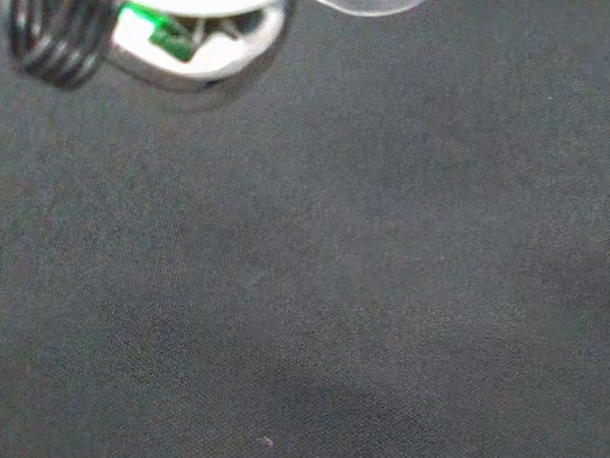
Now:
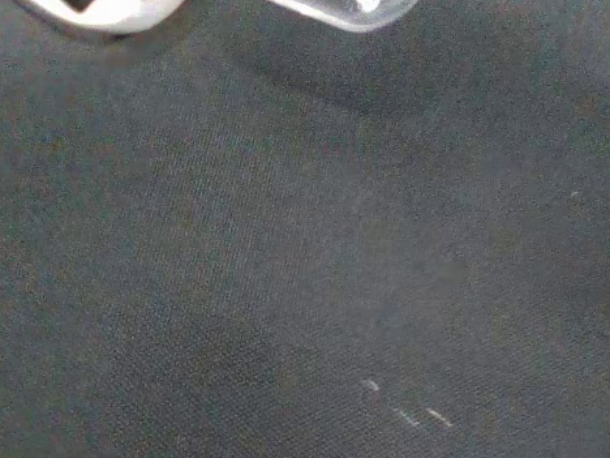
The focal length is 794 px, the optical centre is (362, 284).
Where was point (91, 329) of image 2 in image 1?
[19, 413]
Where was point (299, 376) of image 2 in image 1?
[202, 439]
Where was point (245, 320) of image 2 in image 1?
[154, 393]
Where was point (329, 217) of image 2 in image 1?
[227, 296]
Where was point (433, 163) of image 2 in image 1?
[318, 240]
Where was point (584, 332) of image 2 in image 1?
[454, 378]
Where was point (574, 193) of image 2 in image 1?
[444, 257]
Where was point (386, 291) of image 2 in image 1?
[279, 357]
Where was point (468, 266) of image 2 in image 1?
[351, 329]
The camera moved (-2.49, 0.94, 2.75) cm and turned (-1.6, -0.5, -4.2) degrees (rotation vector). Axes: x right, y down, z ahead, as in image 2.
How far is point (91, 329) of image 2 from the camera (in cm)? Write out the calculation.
Match in image 1: (19, 413)
Lens distortion: small
Corrected for the turn = (19, 413) rotated by (1.6, 0.5, 4.2) degrees = (21, 365)
Disparity in x = 21 - 91 = -70 px
Pixels from centre = 21 - 362 = -341 px
Depth = (focal length * move right - pixels from centre * move ahead) / disparity = (794 * (-2.49) - (-341) * 2.75) / (-70) = (-1977.06 - (-937.75)) / (-70) = -1039.31 / (-70) = 14.8 cm
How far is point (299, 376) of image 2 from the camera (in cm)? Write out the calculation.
Match in image 1: (202, 439)
Lens distortion: small
Corrected for the turn = (202, 439) rotated by (1.6, 0.5, 4.2) degrees = (200, 404)
Disparity in x = 200 - 299 = -99 px
Pixels from centre = 200 - 362 = -162 px
Depth = (focal length * move right - pixels from centre * move ahead) / disparity = (794 * (-2.49) - (-162) * 2.75) / (-99) = (-1977.06 - (-445.5)) / (-99) = -1531.56 / (-99) = 15.5 cm
